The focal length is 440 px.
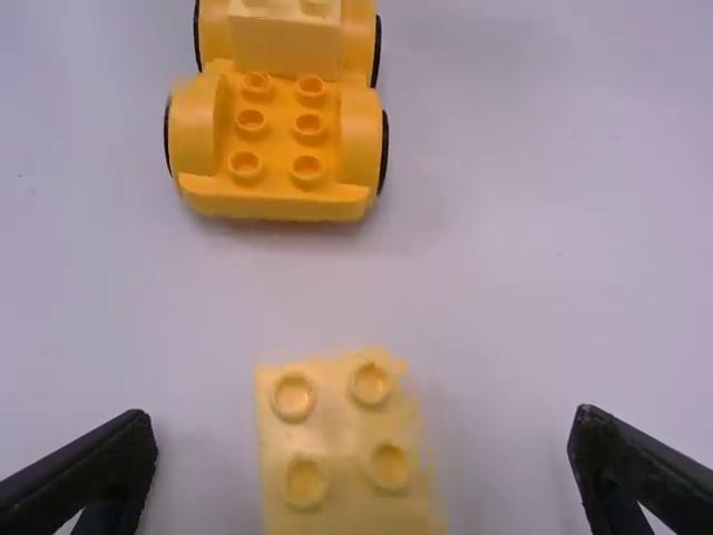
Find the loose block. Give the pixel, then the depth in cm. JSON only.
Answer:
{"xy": [348, 447], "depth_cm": 8.9}

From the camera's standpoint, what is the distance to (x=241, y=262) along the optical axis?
5.03 inches

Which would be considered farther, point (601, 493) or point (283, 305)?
point (283, 305)

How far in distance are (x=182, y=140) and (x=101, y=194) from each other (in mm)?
40

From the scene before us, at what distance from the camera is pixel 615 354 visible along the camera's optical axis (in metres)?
0.13

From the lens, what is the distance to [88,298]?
117 mm

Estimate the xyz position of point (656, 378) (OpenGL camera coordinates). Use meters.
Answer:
(0.087, -0.031, -0.126)

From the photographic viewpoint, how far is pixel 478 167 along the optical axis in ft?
0.52

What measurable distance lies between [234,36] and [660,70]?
19.4 cm

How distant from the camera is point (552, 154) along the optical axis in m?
0.17

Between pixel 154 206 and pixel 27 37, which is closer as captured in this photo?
pixel 154 206

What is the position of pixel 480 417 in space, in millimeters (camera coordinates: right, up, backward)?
(32, -38, -115)

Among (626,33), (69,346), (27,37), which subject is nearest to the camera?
(69,346)

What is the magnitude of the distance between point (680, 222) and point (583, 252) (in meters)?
0.04

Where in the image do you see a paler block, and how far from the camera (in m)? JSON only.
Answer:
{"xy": [286, 42], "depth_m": 0.128}

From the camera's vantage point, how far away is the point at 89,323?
0.374ft

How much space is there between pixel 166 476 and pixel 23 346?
1.98 inches

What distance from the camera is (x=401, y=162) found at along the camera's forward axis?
0.506 ft

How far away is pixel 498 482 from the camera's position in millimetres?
108
